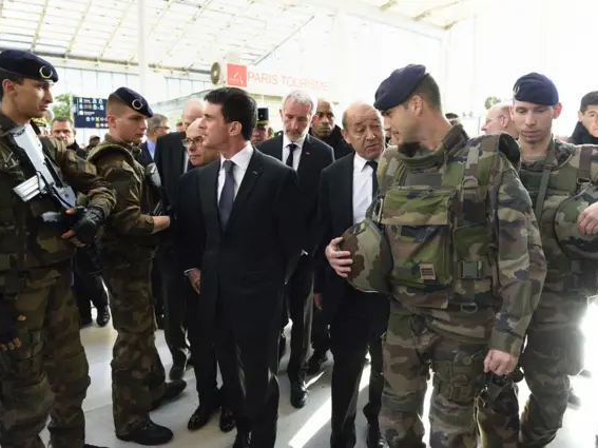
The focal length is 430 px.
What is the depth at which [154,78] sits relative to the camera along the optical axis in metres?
13.6

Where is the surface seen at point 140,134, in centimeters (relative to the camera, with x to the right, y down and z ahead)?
(-88, -50, 237)

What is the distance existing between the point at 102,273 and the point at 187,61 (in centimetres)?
2210

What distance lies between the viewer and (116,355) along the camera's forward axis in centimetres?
230

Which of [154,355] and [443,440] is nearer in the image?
[443,440]

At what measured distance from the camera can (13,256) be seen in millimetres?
1700

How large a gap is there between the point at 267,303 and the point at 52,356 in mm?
997

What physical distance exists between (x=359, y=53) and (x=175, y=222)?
1452cm

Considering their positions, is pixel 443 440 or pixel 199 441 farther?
pixel 199 441

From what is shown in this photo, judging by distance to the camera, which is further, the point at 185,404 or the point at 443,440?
the point at 185,404

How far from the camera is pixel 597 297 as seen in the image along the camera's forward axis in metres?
2.27

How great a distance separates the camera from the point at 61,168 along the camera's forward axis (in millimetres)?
2061

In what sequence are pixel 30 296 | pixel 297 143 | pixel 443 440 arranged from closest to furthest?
pixel 443 440 < pixel 30 296 < pixel 297 143

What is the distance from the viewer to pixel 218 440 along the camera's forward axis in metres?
2.38

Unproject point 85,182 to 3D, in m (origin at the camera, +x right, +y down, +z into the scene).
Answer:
(-1.03, -0.20, 2.07)

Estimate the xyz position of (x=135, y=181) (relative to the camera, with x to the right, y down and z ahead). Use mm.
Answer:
(-857, -221, 2240)

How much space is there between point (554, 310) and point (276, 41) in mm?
22595

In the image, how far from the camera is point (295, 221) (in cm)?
200

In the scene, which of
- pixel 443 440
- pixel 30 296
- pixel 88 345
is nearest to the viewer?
pixel 443 440

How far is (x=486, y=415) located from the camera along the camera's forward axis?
1908mm

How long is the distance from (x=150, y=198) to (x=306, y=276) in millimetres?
1147

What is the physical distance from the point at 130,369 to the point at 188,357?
3.75 ft

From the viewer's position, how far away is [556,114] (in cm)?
196
